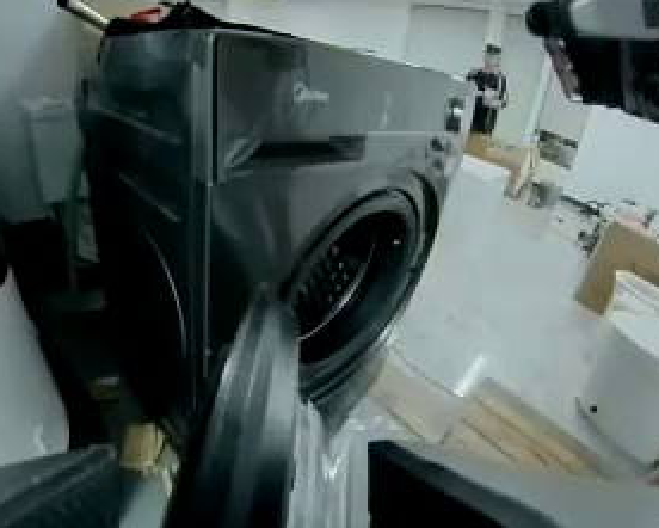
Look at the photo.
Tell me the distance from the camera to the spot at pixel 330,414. 87 centimetres
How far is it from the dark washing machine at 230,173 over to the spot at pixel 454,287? 225 centimetres
